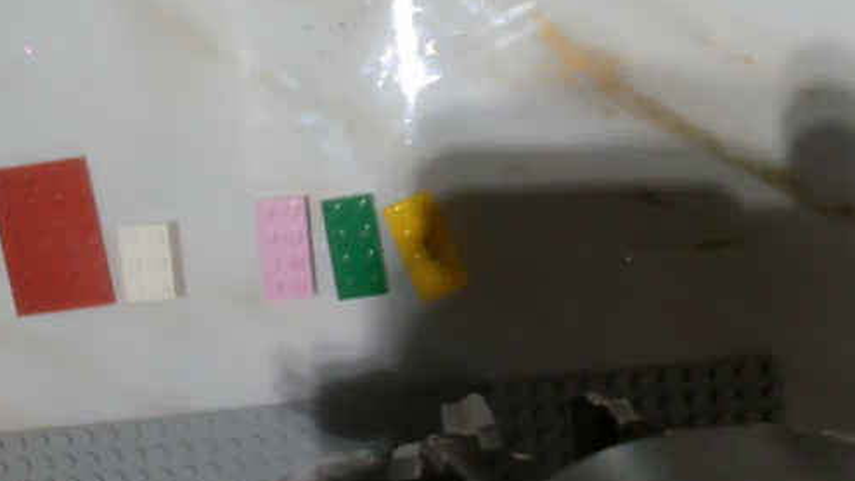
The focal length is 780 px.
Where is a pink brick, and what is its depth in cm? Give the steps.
Position in the image: (277, 211)
Edges: (280, 198), (290, 298)
Size in pixels = √((290 - 280)² + (298 - 198)²) = 100 px
Actual size ≈ 3.2 cm
Distance = focal length × actual size / size in pixels = 780 × 3.2 / 100 = 25.0 cm
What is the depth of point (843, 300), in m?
0.25
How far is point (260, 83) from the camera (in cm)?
24.3
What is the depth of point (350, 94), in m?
0.24
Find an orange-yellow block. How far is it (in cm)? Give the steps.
Position in the image: (412, 220)
Edges: (404, 200), (446, 295)
Size in pixels = √((446 - 404)² + (295 - 200)²) = 104 px
Actual size ≈ 3.3 cm
Distance = focal length × actual size / size in pixels = 780 × 3.3 / 104 = 24.8 cm
